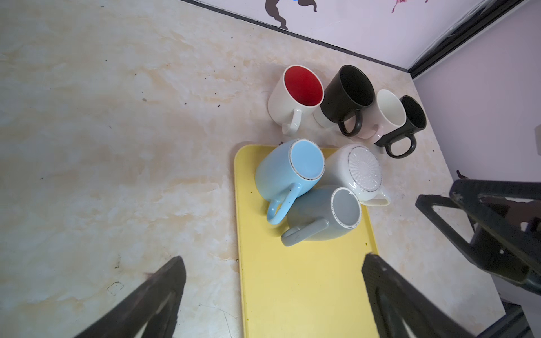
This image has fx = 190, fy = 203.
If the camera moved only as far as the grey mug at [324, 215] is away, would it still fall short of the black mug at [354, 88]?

yes

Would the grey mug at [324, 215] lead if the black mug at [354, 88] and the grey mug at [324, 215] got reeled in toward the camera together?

yes

